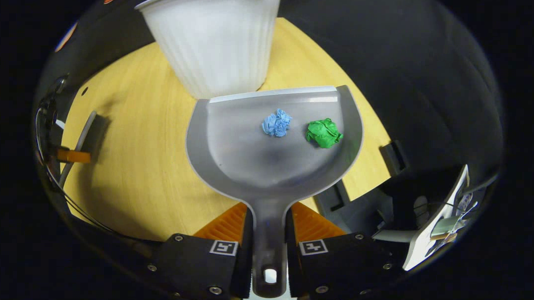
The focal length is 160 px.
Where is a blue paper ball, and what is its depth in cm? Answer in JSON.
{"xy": [276, 123], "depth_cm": 17.6}
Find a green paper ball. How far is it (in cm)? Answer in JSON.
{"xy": [323, 133], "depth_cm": 15.4}
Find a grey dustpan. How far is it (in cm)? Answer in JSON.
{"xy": [243, 158], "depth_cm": 17.3}
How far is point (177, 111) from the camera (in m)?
0.263
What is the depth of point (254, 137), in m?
0.181
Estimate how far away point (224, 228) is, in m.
0.087
